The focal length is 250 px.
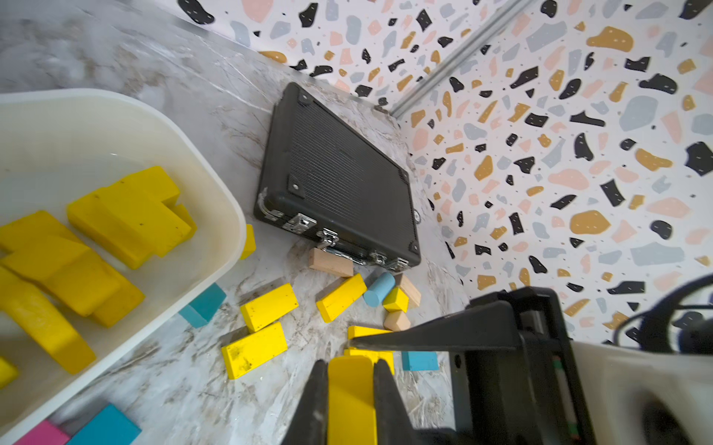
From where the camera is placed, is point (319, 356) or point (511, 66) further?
point (511, 66)

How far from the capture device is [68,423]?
0.555ft

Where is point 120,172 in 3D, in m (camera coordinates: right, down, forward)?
(-0.213, -0.051, 0.229)

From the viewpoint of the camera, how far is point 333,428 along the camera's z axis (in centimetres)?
6.4

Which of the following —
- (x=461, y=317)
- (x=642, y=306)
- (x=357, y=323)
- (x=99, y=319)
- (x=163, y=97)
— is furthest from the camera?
(x=642, y=306)

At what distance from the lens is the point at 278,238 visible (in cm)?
33.2

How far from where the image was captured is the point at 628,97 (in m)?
0.508

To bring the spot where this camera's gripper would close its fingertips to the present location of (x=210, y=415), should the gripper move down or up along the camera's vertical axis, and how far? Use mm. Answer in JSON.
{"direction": "down", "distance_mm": 103}

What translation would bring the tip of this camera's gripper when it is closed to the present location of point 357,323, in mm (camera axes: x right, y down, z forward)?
(8, 80, 284)

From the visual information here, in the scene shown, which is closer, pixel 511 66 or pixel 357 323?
pixel 357 323

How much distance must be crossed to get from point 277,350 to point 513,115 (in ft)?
2.362

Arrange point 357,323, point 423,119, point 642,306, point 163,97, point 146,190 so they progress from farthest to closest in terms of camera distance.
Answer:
point 423,119
point 642,306
point 357,323
point 163,97
point 146,190

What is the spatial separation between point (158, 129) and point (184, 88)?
0.435 ft

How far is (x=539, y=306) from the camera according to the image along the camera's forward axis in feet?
0.416

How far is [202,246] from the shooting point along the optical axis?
0.837 ft

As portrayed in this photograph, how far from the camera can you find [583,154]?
1.828 ft

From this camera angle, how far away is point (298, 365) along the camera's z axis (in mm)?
295

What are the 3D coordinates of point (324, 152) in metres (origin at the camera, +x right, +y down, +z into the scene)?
(-0.041, -0.108, 0.361)

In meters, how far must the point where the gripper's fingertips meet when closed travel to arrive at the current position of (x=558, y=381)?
0.091

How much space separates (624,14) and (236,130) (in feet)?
2.514

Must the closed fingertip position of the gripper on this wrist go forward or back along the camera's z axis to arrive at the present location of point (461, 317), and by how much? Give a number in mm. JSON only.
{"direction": "forward", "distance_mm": 26}

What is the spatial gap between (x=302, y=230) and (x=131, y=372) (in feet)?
0.660

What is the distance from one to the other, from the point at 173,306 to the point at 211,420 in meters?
0.116

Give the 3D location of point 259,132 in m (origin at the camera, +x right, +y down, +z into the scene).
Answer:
(-0.137, -0.138, 0.370)

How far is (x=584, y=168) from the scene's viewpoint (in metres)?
0.559

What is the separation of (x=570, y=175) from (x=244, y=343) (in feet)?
2.386
